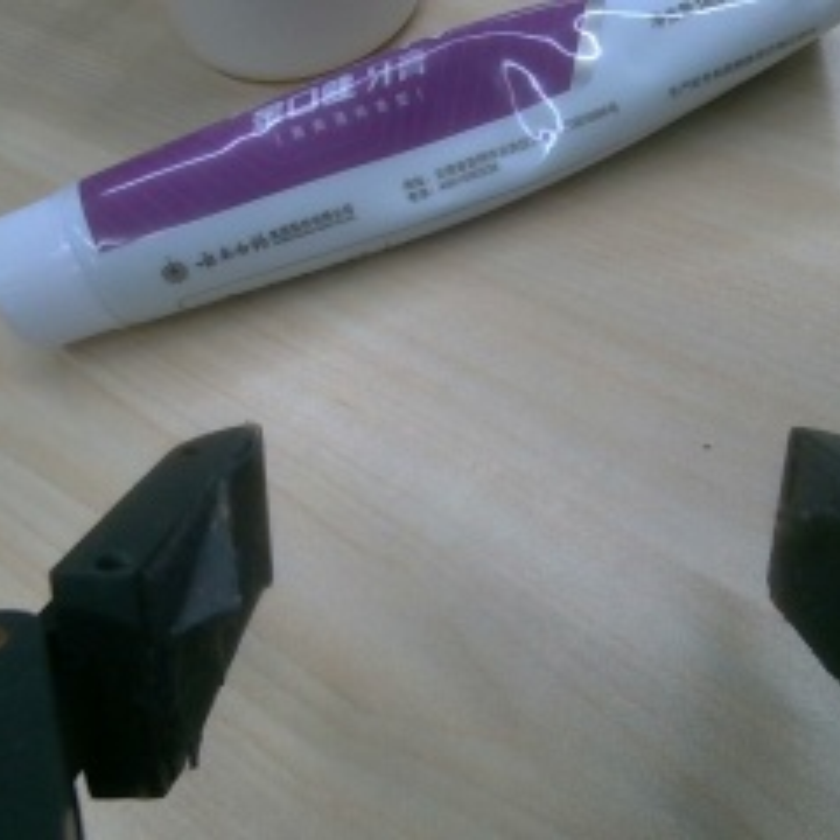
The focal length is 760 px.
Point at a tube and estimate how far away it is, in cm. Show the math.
Position in the image: (411, 145)
Opposite edges: (393, 49), (455, 220)
Span in pixels = sqrt((455 - 393)**2 + (220 - 49)**2) = 182 px
Actual span ~ 3.6 cm
Distance = focal length * actual span / span in pixels = 760 * 3.6 / 182 = 15.0 cm
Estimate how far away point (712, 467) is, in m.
0.132
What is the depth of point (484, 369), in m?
0.148
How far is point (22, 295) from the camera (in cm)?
14.3
